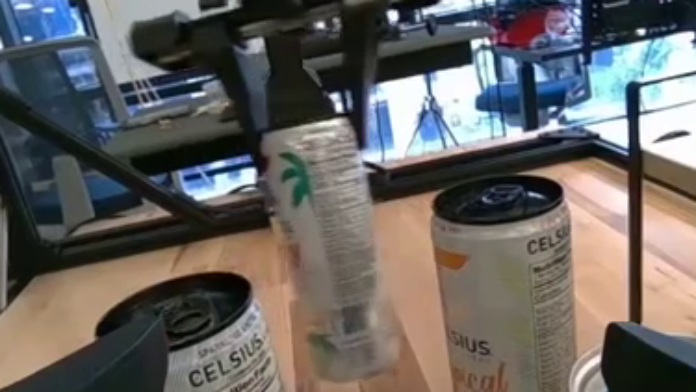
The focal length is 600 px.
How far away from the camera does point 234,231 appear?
76.7 centimetres

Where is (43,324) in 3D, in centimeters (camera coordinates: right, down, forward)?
(-31.0, 13.1, 60.0)

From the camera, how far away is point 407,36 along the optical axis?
122.9 centimetres

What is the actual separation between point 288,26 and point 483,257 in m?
0.186

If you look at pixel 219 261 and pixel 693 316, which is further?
pixel 219 261

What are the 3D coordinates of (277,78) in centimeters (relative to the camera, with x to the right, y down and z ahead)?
(-4.2, -6.8, 36.0)

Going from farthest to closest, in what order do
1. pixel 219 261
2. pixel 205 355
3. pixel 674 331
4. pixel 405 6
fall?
1. pixel 219 261
2. pixel 674 331
3. pixel 405 6
4. pixel 205 355

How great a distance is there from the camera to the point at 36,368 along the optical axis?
51.0 cm

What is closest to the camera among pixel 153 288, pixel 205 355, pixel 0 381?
pixel 205 355

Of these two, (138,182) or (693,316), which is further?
(138,182)

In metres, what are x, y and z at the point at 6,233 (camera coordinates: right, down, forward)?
(-0.394, 0.043, 0.685)

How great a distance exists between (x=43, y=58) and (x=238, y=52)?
7.262 feet

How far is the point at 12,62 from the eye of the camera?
215.8cm

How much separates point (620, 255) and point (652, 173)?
0.239 metres

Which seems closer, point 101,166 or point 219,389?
point 219,389

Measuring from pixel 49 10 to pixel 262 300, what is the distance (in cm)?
360.8

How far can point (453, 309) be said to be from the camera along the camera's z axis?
25.0 cm

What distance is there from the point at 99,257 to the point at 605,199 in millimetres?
606

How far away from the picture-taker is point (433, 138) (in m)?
3.510

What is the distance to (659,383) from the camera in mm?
91

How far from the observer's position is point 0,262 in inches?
25.82

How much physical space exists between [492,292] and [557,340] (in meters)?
0.038

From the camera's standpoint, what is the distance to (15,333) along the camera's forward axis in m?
0.587
